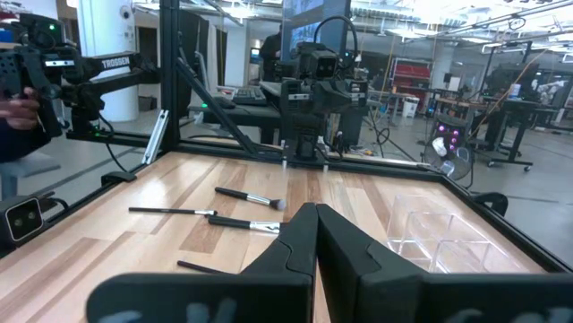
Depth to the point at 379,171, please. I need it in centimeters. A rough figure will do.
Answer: Approximately 76 cm.
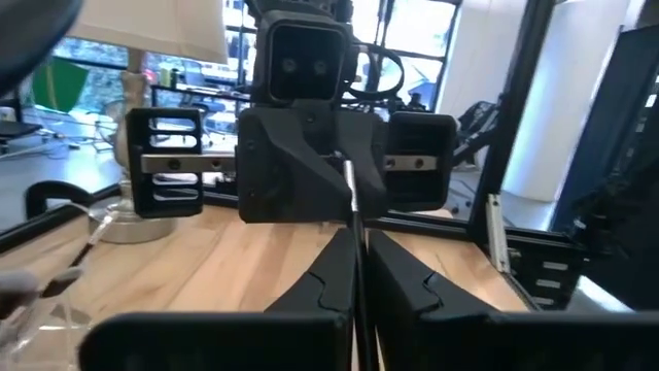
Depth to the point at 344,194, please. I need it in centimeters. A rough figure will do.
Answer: Approximately 14 cm.
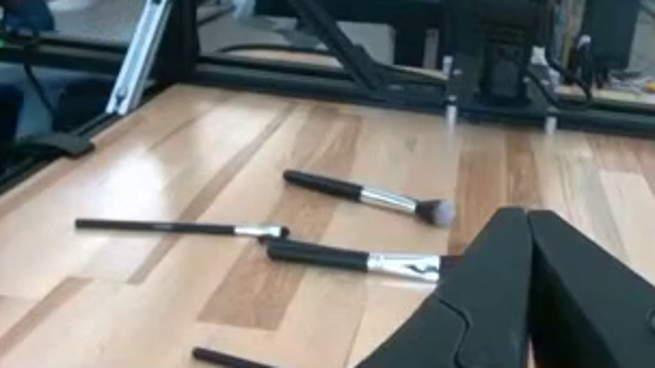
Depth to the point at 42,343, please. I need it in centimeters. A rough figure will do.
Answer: Approximately 39 cm.
